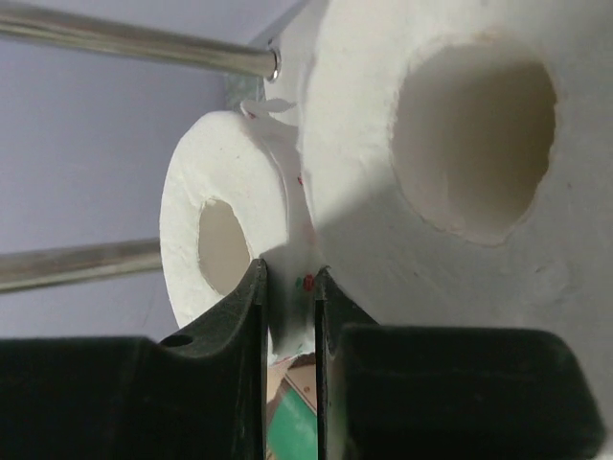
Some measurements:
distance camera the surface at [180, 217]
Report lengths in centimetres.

17.9

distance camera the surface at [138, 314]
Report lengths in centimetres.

55.0

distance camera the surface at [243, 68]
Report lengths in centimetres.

33.0

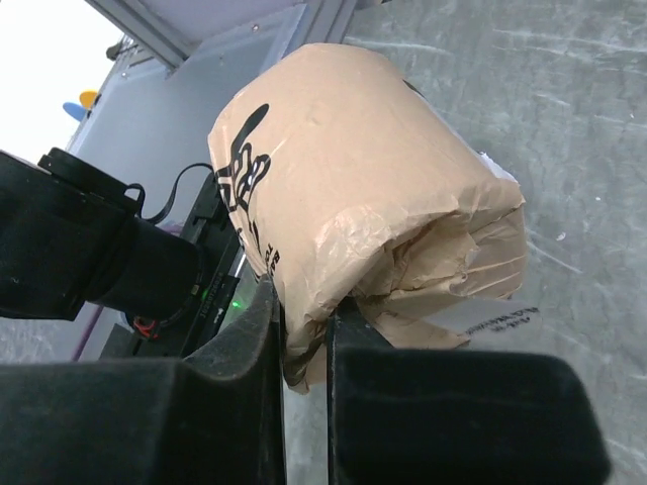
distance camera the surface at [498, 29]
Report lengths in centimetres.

24.0

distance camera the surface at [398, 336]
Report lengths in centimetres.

12.2

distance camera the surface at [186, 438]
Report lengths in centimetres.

3.0

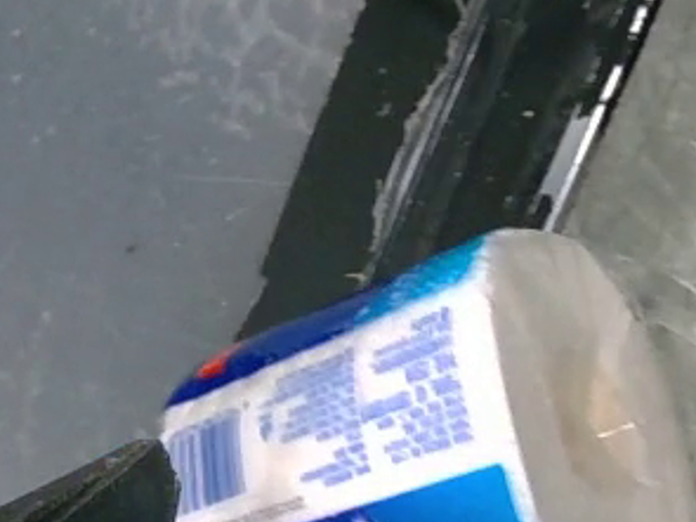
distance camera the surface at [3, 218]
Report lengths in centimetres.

51.9

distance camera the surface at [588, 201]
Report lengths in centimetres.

30.1

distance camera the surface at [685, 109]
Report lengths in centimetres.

28.5

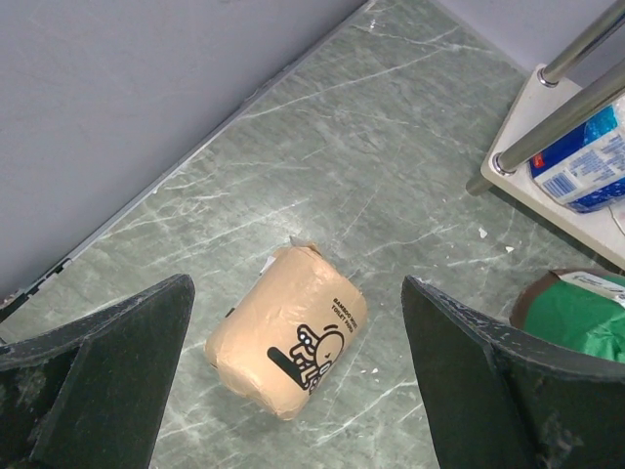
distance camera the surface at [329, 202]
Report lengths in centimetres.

45.6

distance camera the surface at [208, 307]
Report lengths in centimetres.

39.7

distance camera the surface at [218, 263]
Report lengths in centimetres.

41.2

